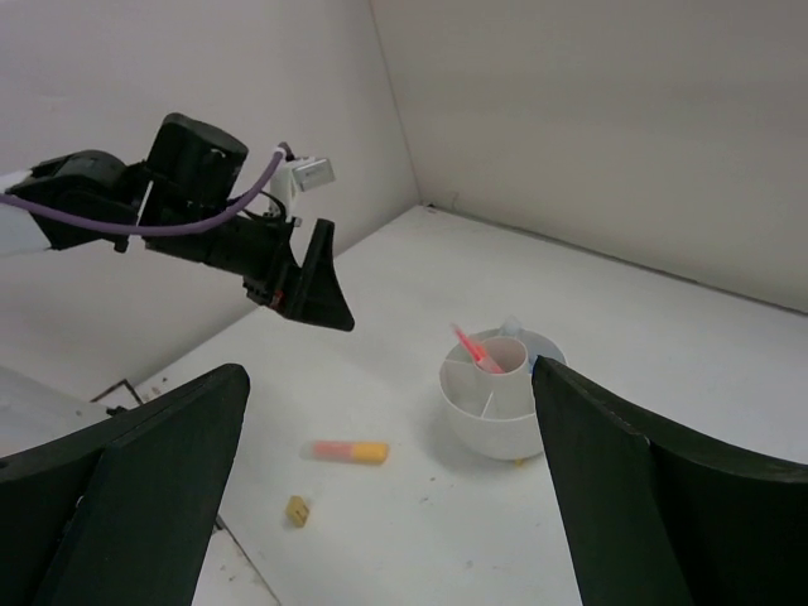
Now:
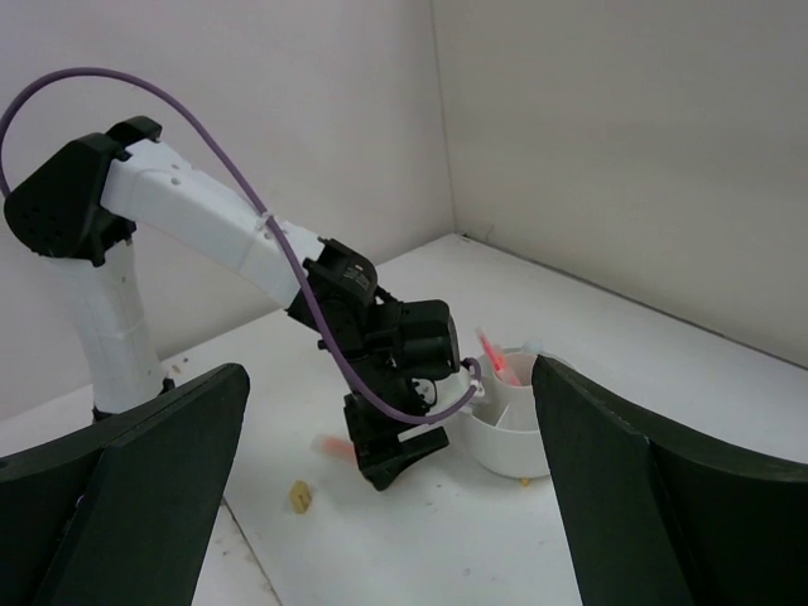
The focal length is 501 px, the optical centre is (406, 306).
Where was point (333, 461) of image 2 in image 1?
[327, 466]
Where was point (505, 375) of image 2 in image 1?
[486, 364]
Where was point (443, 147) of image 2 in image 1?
[396, 117]
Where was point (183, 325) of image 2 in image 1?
[156, 344]
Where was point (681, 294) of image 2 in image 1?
[652, 245]
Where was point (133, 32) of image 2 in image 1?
[38, 46]
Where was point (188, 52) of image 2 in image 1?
[105, 60]
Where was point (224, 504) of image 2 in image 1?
[223, 527]
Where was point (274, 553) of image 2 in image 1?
[280, 571]
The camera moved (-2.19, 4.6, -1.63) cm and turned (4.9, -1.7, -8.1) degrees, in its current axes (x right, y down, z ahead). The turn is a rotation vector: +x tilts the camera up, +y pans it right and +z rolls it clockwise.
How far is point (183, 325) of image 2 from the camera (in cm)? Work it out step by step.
In image 1: (156, 344)
Lens distortion: small
Without the rotation = (156, 344) rotated by (-4.9, 1.7, 8.1) degrees = (167, 352)
Parallax in y = 352 - 325 = 27 px
Pixels from centre = 352 - 306 = 46 px
Depth = (focal length * move down - pixels from centre * move ahead) / parallax = (501 * 4.6 - 46 * (-1.63)) / 27 = (2304.6 - (-74.98)) / 27 = 2379.58 / 27 = 88.1 cm
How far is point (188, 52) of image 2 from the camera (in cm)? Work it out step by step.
In image 1: (105, 60)
Lens distortion: small
Without the rotation = (105, 60) rotated by (-4.9, 1.7, 8.1) degrees = (169, 78)
Parallax in y = 78 - 52 = 26 px
Pixels from centre = 78 - 306 = -228 px
Depth = (focal length * move down - pixels from centre * move ahead) / parallax = (501 * 4.6 - (-228) * (-1.63)) / 26 = (2304.6 - 371.64) / 26 = 1932.96 / 26 = 74.3 cm
